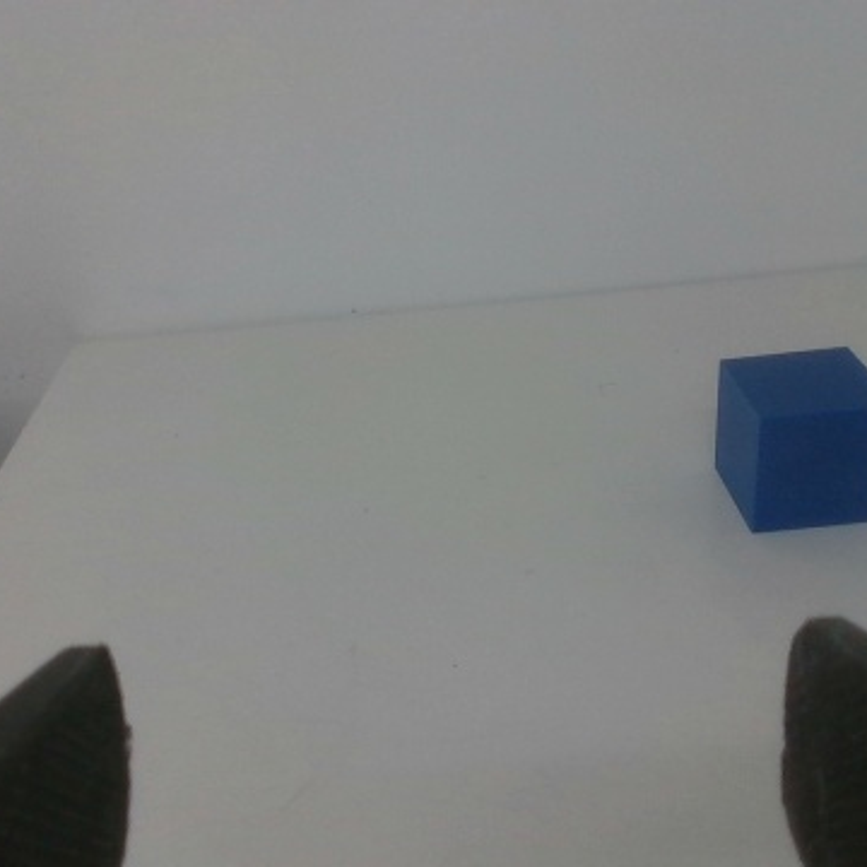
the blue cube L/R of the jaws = Right.
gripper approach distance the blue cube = 0.256 m.
